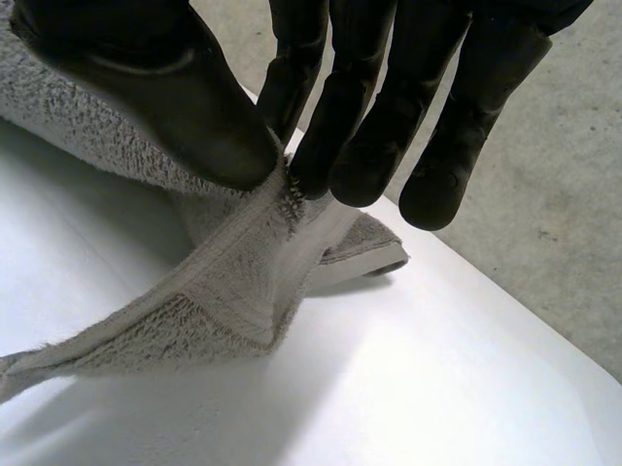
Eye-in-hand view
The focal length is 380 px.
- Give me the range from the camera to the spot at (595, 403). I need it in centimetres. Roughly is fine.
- approx. 44 cm
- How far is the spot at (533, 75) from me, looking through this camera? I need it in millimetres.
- approx. 556 mm
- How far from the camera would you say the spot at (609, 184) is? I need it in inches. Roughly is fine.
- approx. 21 in
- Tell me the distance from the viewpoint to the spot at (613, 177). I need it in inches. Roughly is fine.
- approx. 21 in
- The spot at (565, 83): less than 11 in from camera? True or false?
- false
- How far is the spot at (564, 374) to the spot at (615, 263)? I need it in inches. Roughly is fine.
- approx. 8 in
